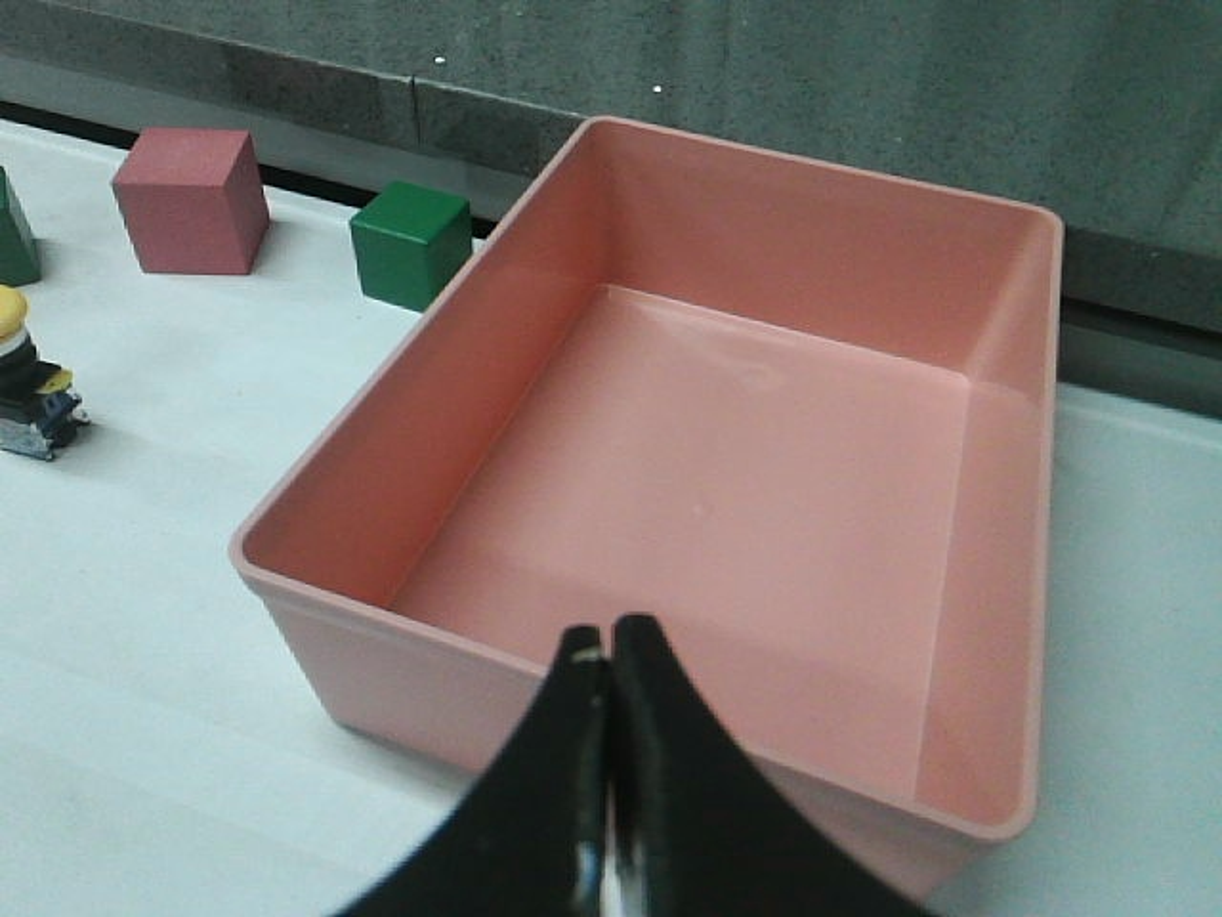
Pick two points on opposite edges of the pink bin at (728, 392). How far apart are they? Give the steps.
True span ~ 23.8 cm
Edges: (341, 415), (1045, 566)
Span in pixels = sqrt((1045 - 341)**2 + (566 - 415)**2) = 720 px
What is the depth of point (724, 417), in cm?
48.1
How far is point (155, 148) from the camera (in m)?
0.53
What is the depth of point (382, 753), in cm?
35.0
